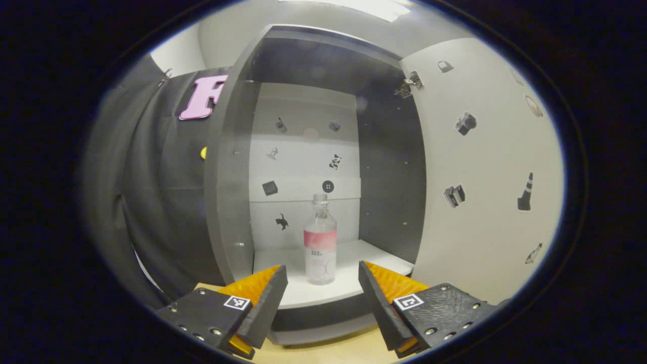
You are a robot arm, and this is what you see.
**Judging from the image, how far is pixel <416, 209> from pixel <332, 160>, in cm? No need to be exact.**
approx 31 centimetres

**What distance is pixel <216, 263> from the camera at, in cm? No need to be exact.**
Roughly 51 centimetres.

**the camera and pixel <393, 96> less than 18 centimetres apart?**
no

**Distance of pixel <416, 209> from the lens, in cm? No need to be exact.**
Roughly 32 centimetres.

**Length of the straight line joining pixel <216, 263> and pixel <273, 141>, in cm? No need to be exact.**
roughly 63 centimetres

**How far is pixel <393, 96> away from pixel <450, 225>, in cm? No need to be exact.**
approx 39 centimetres

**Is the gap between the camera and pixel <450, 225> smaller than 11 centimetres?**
no

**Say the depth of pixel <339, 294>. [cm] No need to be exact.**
23 centimetres or so.

